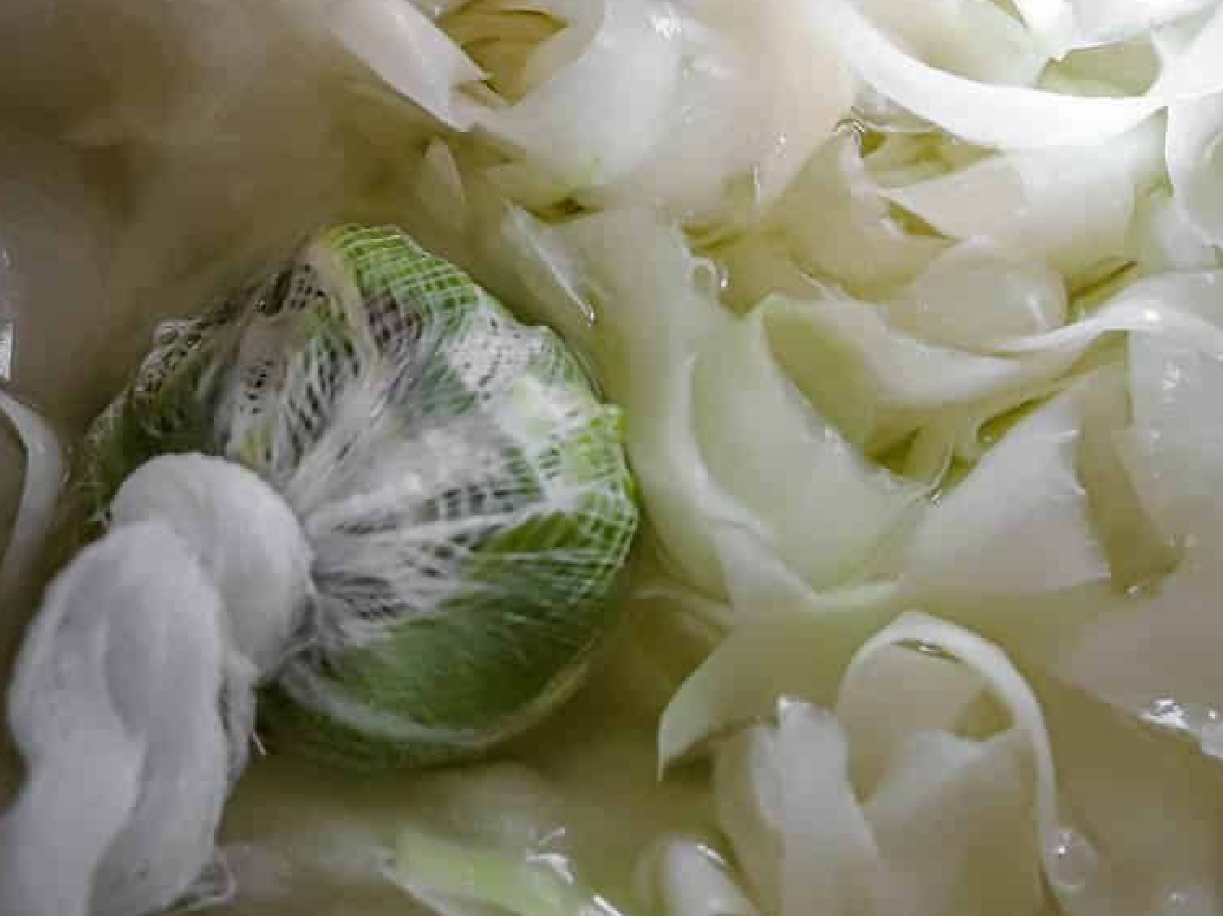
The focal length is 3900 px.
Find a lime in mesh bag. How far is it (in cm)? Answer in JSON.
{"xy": [398, 491], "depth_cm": 43.4}
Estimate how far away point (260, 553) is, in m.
0.426
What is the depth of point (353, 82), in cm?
48.3
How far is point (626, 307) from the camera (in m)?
0.472
